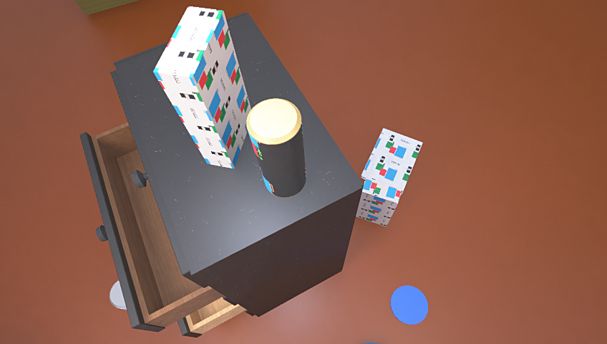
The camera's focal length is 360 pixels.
the box at pixel (206, 84) depth estimate: 346 mm
sensor-to-coaster at pixel (409, 304) distance: 846 mm
depth to the book at pixel (392, 159): 1015 mm
distance from camera to the surface at (278, 115): 341 mm
the surface at (377, 153) range from camera: 1026 mm
